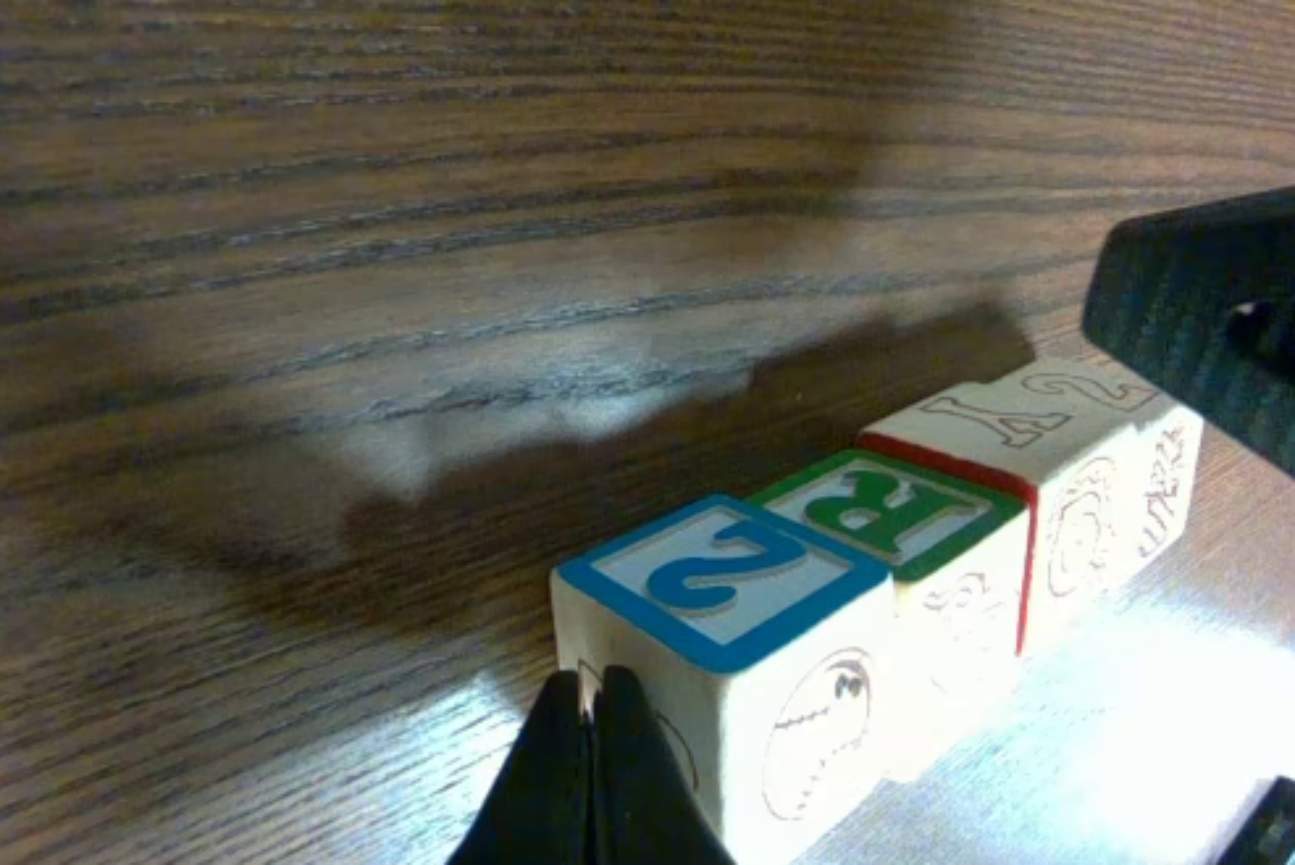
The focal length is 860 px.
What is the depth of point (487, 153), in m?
0.087
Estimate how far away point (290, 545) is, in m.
0.084
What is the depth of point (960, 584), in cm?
11.0
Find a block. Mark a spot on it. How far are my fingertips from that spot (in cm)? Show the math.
Where the fingertips would meet: at (590, 714), depth: about 9.5 cm
Block: at (728, 603), depth: about 9.5 cm
Ahead = object depth - fingertip depth = 9.5 - 9.5 = 0.0 cm
Right of the fingertips: about 1.5 cm
Down from the fingertips: about -1.2 cm
Total distance = sqrt(ahead^2 + right^2 + down^2) = sqrt(0.0^2 + 1.5^2 + (-1.2)^2) = 1.9 cm
